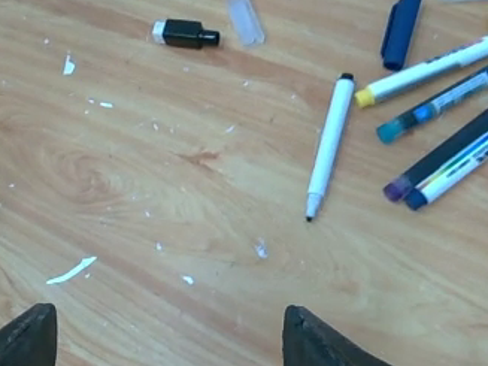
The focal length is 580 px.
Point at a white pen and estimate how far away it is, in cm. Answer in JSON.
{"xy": [342, 97], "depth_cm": 31.3}
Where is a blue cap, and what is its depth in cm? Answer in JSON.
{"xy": [402, 23], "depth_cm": 31.1}
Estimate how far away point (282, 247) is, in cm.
31.1
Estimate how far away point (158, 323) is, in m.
0.32
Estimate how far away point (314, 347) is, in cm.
11.9
